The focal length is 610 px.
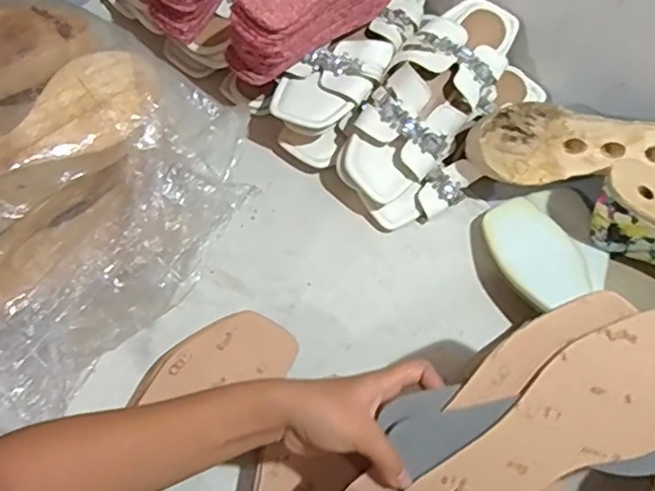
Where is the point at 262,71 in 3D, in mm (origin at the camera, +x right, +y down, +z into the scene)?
(-67, -172, 607)

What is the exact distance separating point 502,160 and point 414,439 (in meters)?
0.327

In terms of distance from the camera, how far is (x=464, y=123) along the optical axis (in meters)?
0.663

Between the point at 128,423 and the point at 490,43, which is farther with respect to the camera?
the point at 490,43

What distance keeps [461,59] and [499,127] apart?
0.079m

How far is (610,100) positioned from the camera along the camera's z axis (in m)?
0.703

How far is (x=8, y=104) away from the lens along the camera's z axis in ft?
1.446

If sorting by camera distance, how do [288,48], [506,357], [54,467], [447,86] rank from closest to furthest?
[54,467] → [506,357] → [288,48] → [447,86]

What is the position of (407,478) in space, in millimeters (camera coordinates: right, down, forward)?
(51, 157, 424)

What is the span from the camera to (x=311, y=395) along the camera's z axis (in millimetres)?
402

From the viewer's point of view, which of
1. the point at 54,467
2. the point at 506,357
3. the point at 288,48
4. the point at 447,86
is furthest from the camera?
the point at 447,86

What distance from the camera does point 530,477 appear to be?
43.8 cm

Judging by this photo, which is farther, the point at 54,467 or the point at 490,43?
the point at 490,43

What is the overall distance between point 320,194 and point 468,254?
165 millimetres

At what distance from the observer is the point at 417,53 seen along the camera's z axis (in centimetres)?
67.2

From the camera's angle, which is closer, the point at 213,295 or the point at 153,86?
the point at 153,86

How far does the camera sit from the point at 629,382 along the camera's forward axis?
45.6 centimetres

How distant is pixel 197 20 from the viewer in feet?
2.116

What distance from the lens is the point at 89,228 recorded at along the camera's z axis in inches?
19.69

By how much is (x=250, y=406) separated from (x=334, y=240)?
295 millimetres

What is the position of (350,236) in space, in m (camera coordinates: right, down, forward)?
(0.020, -0.009, 0.665)

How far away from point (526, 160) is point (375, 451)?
14.80 inches

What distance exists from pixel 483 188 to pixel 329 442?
0.399m
